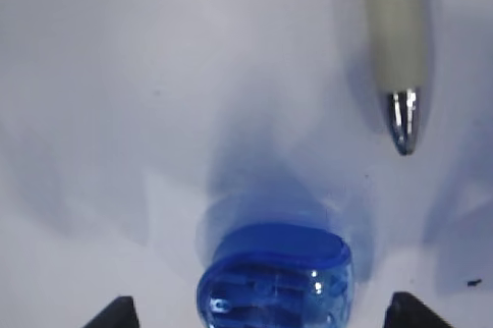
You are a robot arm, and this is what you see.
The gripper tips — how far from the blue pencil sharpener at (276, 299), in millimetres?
7 millimetres
